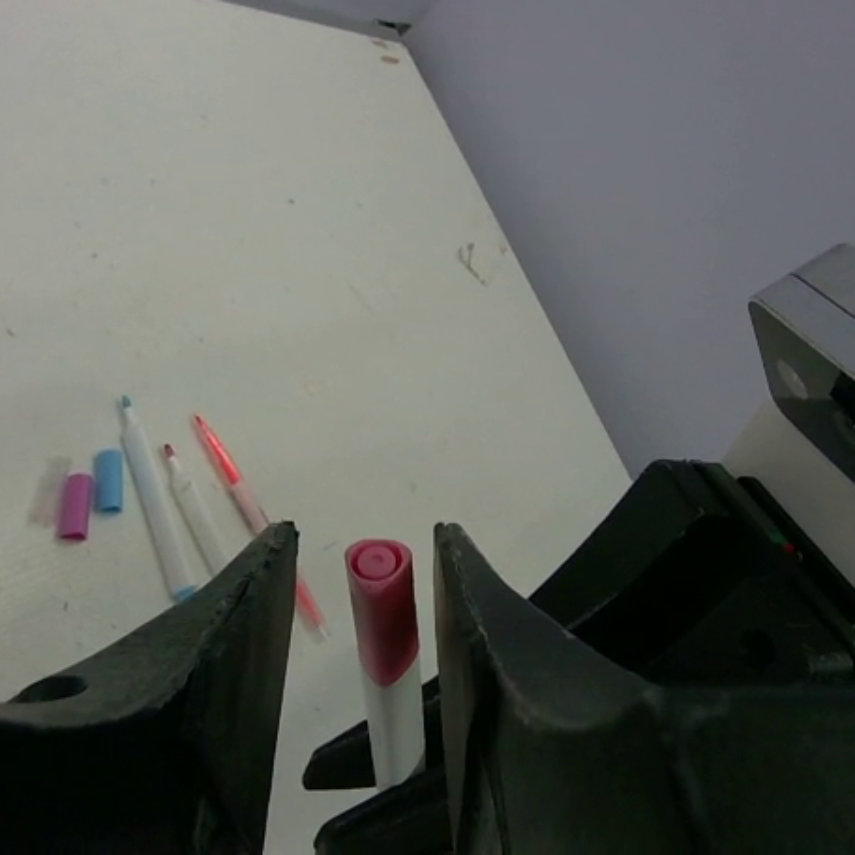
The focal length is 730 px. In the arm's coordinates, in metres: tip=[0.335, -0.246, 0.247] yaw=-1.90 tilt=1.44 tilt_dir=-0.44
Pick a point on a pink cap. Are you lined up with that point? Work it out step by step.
Pink cap: pixel (375, 565)
Where the gripper would land if lowered vertically: (17, 700)
Offset right in the picture ≈ -0.006 m (measured parallel to the ground, though from here the point appears right of the landing spot)
Offset up in the picture ≈ -0.010 m (measured parallel to the ground, though from here the point appears above the landing spot)
Picture right, in the arm's axes = (cos(yaw), sin(yaw)) = (cos(-1.90), sin(-1.90)) = (-0.323, -0.946)
Picture up, in the arm's axes = (-sin(yaw), cos(yaw)) = (0.946, -0.323)
Move = offset right × picture right + offset up × picture up = -0.006 × (-0.323, -0.946) + (-0.010) × (0.946, -0.323) = (-0.008, 0.009) m
Goal = tip + move = (0.335, -0.246) + (-0.008, 0.009) = (0.327, -0.237) m
Length of the move = √((-0.008)² + 0.009²) = 0.012 m
Lined up (within 0.02 m)? 0.012 < 0.02, so yes
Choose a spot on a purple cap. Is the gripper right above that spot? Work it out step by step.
Purple cap: pixel (75, 494)
Where the gripper would land if lowered vertically: (17, 700)
Offset right in the picture ≈ 0.000 m
Offset up in the picture ≈ 0.092 m
Picture right, in the arm's axes = (cos(yaw), sin(yaw)) = (cos(-1.90), sin(-1.90)) = (-0.323, -0.946)
Picture up, in the arm's axes = (-sin(yaw), cos(yaw)) = (0.946, -0.323)
Move = offset right × picture right + offset up × picture up = 0.000 × (-0.323, -0.946) + 0.092 × (0.946, -0.323) = (0.087, -0.030) m
Goal = tip + move = (0.335, -0.246) + (0.087, -0.030) = (0.422, -0.276) m
Length of the move = √(0.087² + (-0.030)²) = 0.092 m
Lined up (within 0.02 m)? 0.092 ≥ 0.02, so no
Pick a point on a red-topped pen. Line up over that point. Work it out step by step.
Red-topped pen: pixel (242, 494)
Where the gripper would land if lowered vertically: (17, 700)
Offset right in the picture ≈ 0.089 m
Offset up in the picture ≈ 0.121 m
Picture right, in the arm's axes = (cos(yaw), sin(yaw)) = (cos(-1.90), sin(-1.90)) = (-0.323, -0.946)
Picture up, in the arm's axes = (-sin(yaw), cos(yaw)) = (0.946, -0.323)
Move = offset right × picture right + offset up × picture up = 0.089 × (-0.323, -0.946) + 0.121 × (0.946, -0.323) = (0.086, -0.123) m
Goal = tip + move = (0.335, -0.246) + (0.086, -0.123) = (0.421, -0.369) m
Length of the move = √(0.086² + (-0.123)²) = 0.150 m
Already lined up (within 0.02 m)? 0.150 ≥ 0.02, so no
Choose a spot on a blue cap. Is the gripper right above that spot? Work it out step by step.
Blue cap: pixel (109, 462)
Where the gripper would land if lowered vertically: (17, 700)
Offset right in the picture ≈ 0.012 m
Offset up in the picture ≈ 0.114 m
Picture right, in the arm's axes = (cos(yaw), sin(yaw)) = (cos(-1.90), sin(-1.90)) = (-0.323, -0.946)
Picture up, in the arm's axes = (-sin(yaw), cos(yaw)) = (0.946, -0.323)
Move = offset right × picture right + offset up × picture up = 0.012 × (-0.323, -0.946) + 0.114 × (0.946, -0.323) = (0.104, -0.048) m
Goal = tip + move = (0.335, -0.246) + (0.104, -0.048) = (0.439, -0.294) m
Length of the move = √(0.104² + (-0.048)²) = 0.115 m
Lined up (within 0.02 m)? 0.115 ≥ 0.02, so no
